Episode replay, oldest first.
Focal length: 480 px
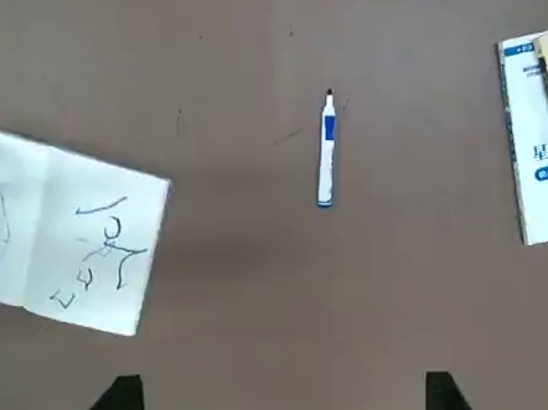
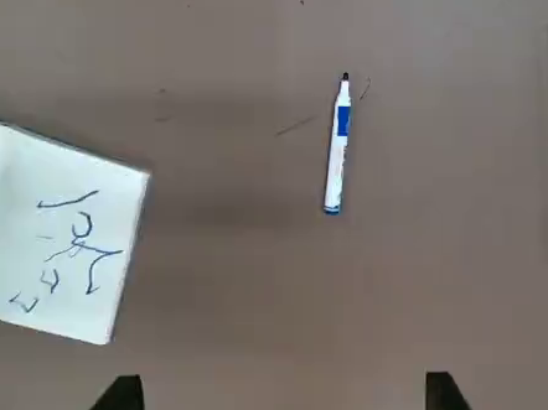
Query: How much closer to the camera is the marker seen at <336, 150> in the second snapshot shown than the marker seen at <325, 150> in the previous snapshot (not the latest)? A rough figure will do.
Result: 9 cm
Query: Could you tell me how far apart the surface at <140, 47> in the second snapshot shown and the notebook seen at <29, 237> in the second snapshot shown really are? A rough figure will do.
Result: 23 cm
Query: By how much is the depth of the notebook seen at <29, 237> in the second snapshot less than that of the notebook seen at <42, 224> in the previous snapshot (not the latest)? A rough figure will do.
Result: 8 cm
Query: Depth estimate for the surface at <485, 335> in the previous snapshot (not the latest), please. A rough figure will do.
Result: 59 cm
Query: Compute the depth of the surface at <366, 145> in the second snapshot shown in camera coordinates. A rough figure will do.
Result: 46 cm
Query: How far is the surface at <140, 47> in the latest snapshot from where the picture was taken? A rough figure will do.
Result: 46 cm
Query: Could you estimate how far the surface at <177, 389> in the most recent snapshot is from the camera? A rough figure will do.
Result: 57 cm
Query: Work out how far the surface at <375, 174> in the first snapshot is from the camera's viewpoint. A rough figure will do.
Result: 56 cm
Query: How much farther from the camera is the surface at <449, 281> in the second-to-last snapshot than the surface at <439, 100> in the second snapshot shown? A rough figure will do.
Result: 13 cm
